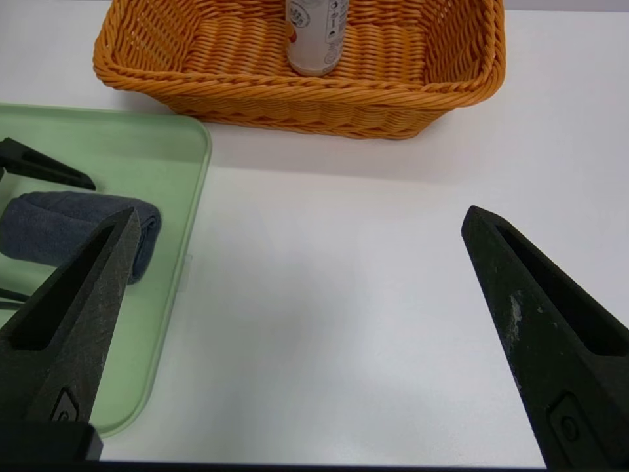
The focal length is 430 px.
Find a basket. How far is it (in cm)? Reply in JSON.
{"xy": [190, 51], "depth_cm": 42.1}
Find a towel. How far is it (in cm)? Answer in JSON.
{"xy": [51, 220], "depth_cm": 30.3}
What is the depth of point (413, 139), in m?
0.371
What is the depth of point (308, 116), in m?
0.349
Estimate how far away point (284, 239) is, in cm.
34.1
